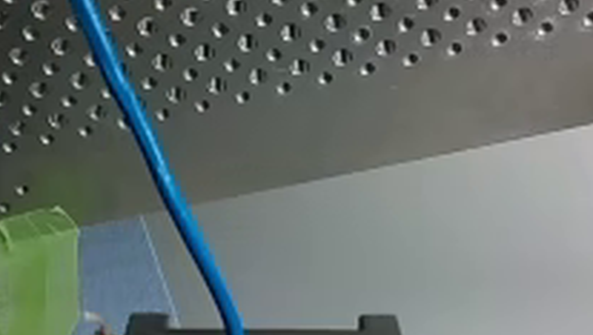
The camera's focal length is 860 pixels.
Question: How far does the point at x=81, y=121 lie from the point of view of this shot?
Answer: Approximately 41.9 cm.

Question: Estimate depth: the point at x=402, y=32.
Answer: Approximately 39.7 cm.

Question: distance from the table located at x=442, y=7 to the point at x=562, y=196?
Answer: Approximately 51.8 cm.

Question: From where the camera stands, is the point at x=342, y=239 or the table located at x=442, y=7 closer?
Answer: The table located at x=442, y=7.

Question: Compare the point at x=511, y=98 with the point at x=562, y=196: which one is closer to the camera?
Answer: The point at x=511, y=98.

